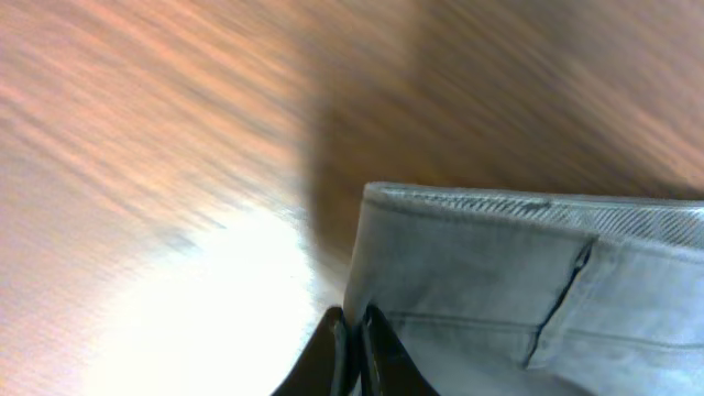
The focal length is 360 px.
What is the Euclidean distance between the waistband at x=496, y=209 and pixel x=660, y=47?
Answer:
approximately 92 mm
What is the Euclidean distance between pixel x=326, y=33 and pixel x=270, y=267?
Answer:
approximately 93 mm
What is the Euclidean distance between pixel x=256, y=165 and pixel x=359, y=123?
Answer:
approximately 43 mm
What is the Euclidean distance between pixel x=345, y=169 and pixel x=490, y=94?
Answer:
approximately 64 mm
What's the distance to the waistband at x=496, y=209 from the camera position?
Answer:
approximately 140 mm
